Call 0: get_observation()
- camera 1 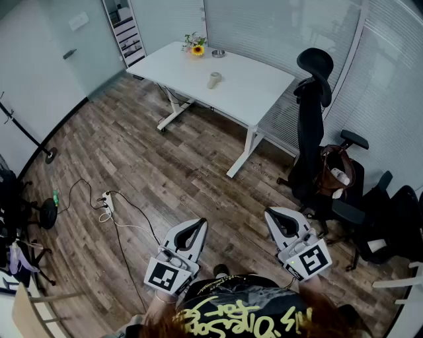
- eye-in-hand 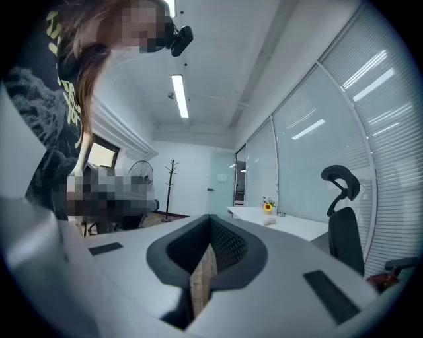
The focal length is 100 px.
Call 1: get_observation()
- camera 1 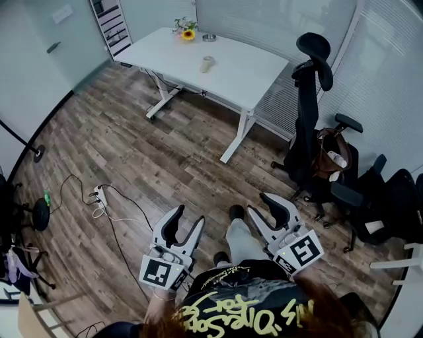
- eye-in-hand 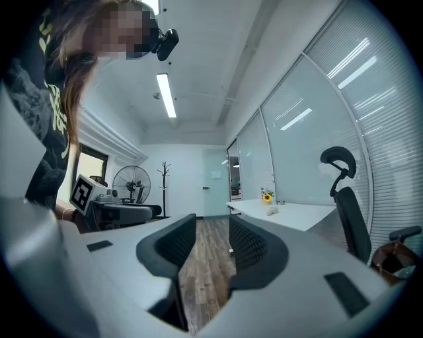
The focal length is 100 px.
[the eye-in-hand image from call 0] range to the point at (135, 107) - 2.15 meters
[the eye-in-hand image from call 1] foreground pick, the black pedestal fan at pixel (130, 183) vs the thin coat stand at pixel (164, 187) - The black pedestal fan
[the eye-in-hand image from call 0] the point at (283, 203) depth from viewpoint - 1.08 meters
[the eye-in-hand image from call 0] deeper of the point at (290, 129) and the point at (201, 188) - The point at (201, 188)
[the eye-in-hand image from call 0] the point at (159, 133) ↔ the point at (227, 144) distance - 2.58 meters
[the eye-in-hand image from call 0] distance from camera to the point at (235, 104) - 2.48 meters
